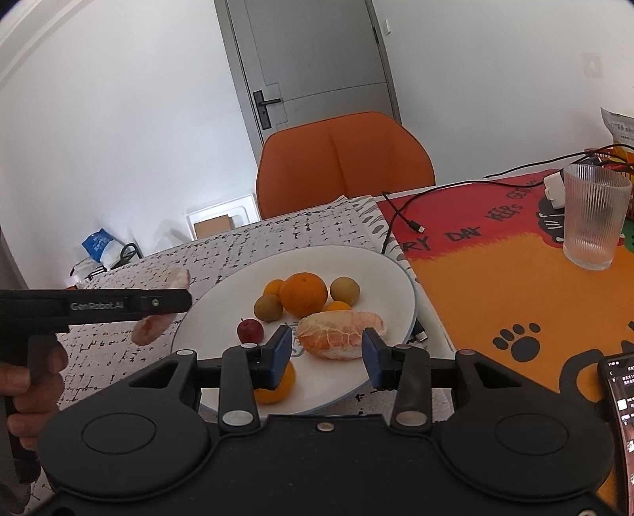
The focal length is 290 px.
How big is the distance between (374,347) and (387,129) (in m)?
0.778

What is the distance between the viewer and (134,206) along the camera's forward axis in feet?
5.443

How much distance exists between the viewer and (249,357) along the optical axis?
0.092 m

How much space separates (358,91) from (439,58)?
679 mm

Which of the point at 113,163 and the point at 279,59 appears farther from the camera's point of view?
the point at 113,163

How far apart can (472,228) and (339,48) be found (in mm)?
1533

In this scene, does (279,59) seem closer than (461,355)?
No

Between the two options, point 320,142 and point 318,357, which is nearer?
point 318,357

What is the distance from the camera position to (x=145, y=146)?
1.500 m

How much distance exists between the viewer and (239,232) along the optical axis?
0.531 meters

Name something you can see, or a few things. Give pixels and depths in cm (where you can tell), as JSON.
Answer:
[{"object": "round orange fruit", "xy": [280, 391]}, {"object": "white round plate", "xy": [396, 273], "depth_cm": 24.2}]

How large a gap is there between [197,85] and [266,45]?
18.13 inches

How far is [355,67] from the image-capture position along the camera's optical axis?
1.422 m

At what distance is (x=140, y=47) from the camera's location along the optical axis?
1187mm

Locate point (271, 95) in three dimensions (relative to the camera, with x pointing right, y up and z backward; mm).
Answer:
(-305, 932, -1456)

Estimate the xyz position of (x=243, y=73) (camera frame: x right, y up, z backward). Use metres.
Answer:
(-0.461, 1.056, -1.374)

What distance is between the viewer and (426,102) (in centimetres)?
116.3

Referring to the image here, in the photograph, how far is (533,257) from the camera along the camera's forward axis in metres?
0.275
